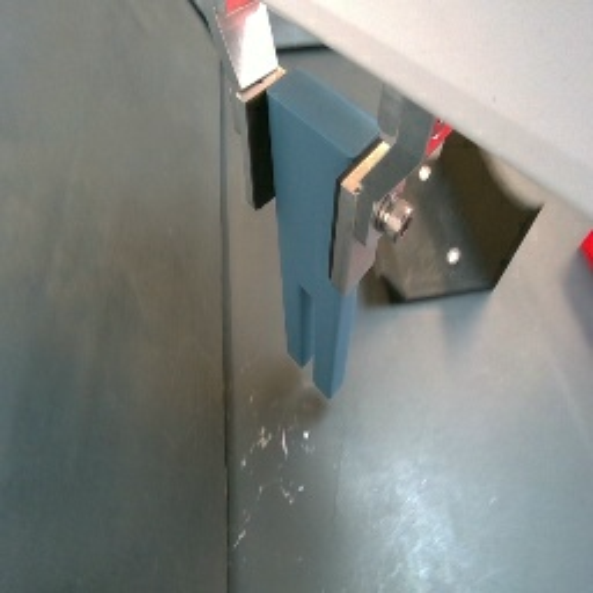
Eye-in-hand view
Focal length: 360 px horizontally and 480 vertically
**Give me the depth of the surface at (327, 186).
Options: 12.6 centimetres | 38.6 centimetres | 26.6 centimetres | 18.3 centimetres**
12.6 centimetres

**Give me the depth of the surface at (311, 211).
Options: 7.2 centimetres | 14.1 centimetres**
14.1 centimetres

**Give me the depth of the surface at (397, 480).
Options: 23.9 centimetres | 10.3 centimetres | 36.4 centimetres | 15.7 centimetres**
23.9 centimetres

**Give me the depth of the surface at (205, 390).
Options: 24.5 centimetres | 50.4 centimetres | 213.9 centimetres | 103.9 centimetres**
24.5 centimetres

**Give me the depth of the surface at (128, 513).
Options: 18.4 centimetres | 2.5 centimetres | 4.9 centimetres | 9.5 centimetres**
18.4 centimetres

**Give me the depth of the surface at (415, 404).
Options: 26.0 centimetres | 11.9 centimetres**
26.0 centimetres

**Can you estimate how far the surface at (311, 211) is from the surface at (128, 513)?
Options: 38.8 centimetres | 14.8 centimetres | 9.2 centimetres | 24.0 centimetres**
14.8 centimetres

